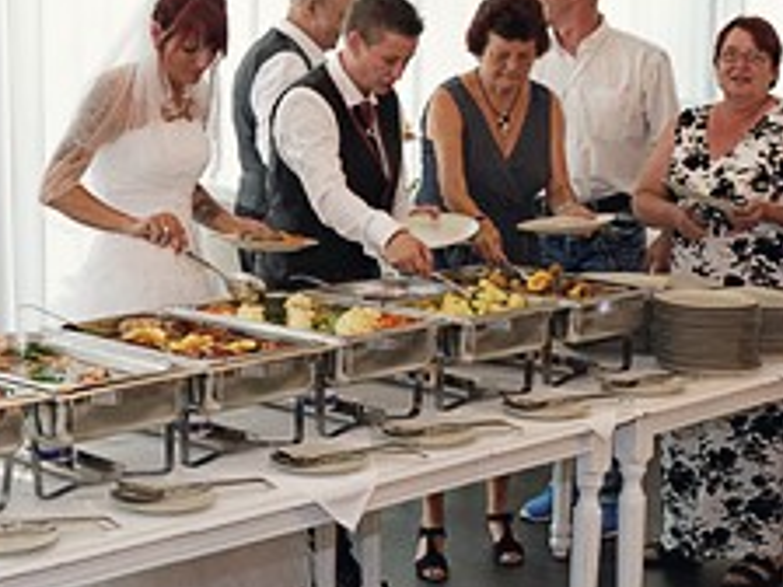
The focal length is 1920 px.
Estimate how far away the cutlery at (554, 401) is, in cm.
349.0
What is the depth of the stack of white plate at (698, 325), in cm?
381.4
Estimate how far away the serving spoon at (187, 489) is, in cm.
280.7
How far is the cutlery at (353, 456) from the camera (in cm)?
302.9
